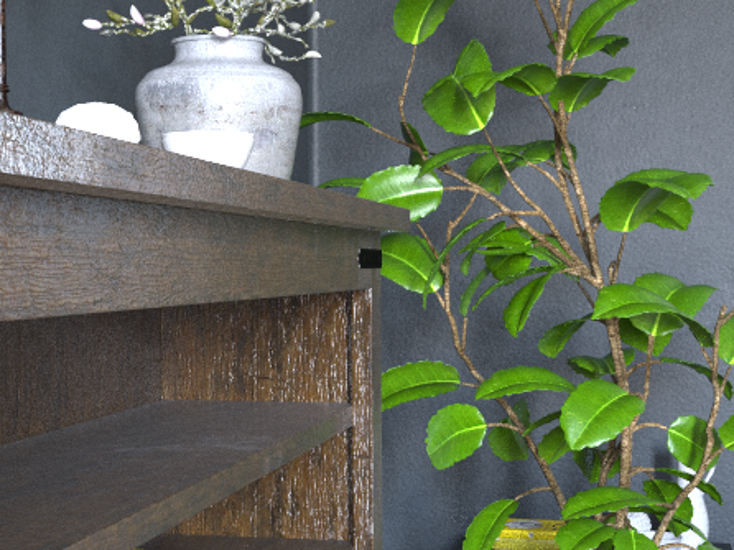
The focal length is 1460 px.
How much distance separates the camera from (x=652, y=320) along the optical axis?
266 centimetres

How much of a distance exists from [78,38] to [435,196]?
798mm

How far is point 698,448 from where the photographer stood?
2738mm

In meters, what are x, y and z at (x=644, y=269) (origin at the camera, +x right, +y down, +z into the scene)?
(0.70, -0.01, 3.73)

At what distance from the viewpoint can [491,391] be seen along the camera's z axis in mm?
2720

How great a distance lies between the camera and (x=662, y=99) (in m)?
3.72

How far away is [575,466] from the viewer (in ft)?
12.4

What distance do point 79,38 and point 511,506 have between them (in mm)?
1251

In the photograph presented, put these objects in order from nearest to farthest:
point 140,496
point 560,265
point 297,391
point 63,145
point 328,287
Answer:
point 63,145
point 140,496
point 328,287
point 297,391
point 560,265

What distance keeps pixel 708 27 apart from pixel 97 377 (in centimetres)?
210

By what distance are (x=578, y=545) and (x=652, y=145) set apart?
1.46m

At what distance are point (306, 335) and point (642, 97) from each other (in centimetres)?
160

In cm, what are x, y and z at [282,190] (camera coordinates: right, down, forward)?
(-9, -9, 159)

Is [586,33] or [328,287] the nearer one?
[328,287]

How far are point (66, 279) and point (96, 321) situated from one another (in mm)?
1122

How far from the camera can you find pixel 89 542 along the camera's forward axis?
4.04ft

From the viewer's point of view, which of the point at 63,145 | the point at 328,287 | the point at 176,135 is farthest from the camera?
the point at 328,287

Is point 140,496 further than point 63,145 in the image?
Yes

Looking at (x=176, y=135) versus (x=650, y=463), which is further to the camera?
(x=650, y=463)

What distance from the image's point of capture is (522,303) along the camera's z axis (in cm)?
259

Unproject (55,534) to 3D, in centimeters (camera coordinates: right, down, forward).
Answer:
(-27, 22, 124)

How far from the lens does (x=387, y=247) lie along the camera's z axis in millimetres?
3038

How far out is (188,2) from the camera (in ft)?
9.27
